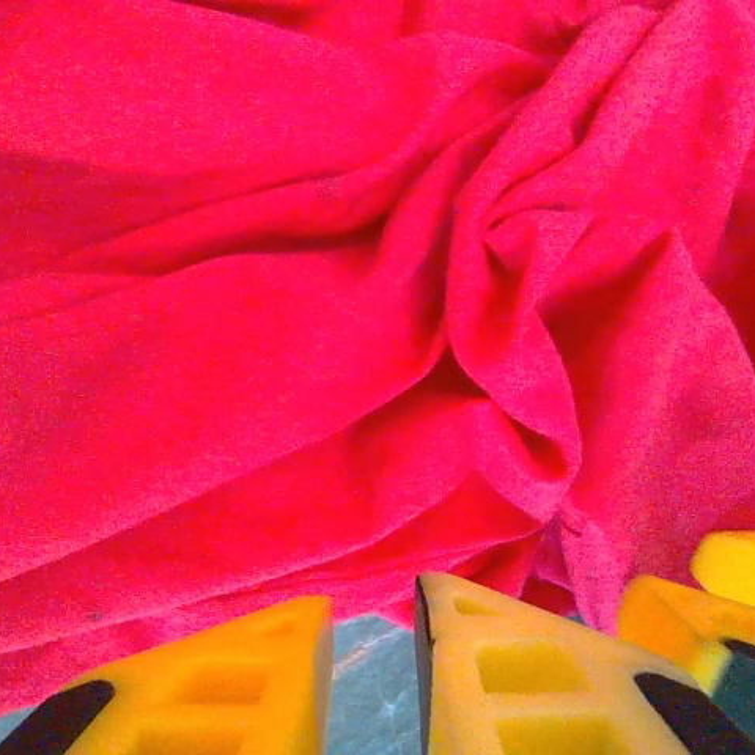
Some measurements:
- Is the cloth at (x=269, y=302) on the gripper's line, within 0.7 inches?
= no
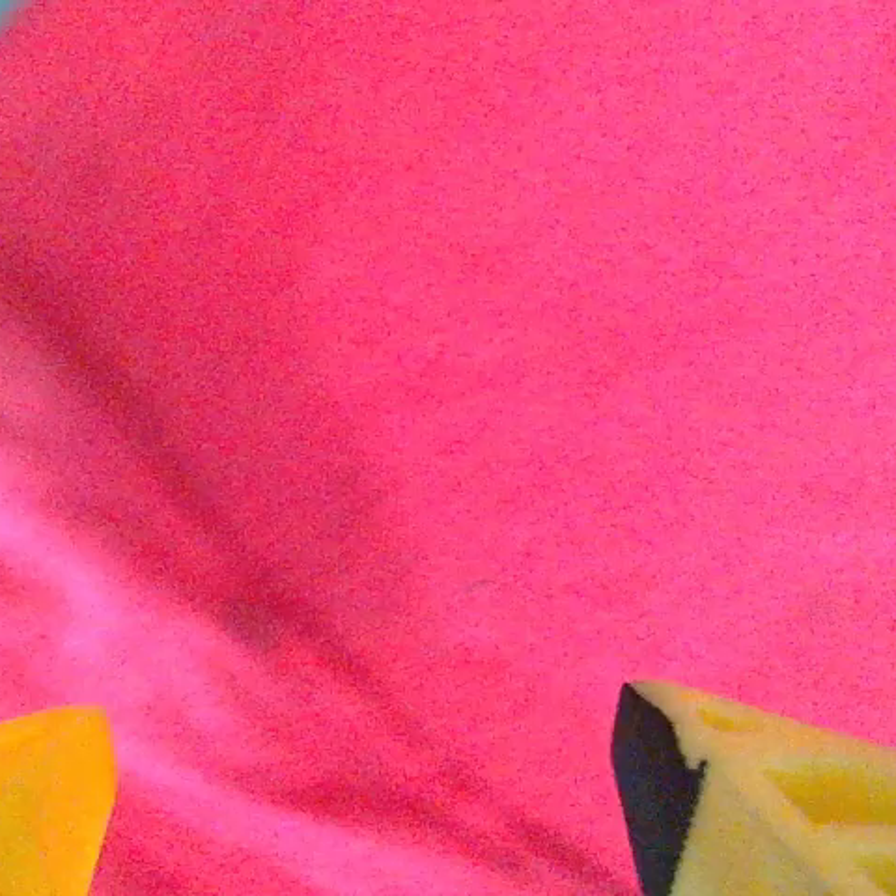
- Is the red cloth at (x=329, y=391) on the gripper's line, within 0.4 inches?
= no
